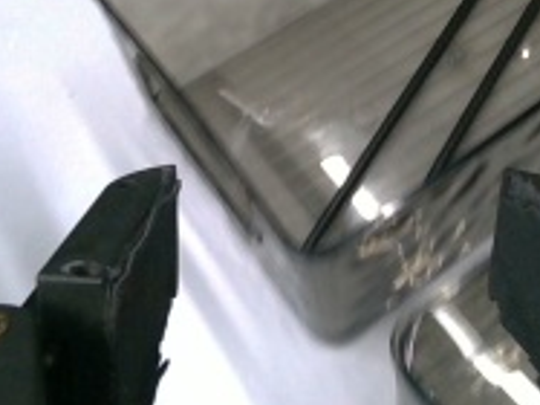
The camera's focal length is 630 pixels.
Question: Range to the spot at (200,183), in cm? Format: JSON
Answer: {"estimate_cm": 27.6}

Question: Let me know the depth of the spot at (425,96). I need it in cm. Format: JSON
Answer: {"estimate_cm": 27.9}

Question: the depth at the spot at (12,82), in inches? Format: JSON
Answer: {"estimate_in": 13.1}

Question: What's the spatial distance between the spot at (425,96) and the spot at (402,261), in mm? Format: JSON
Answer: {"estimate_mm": 111}

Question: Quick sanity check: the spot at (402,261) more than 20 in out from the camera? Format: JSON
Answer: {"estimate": false}

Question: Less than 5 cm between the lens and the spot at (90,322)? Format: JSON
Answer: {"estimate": false}

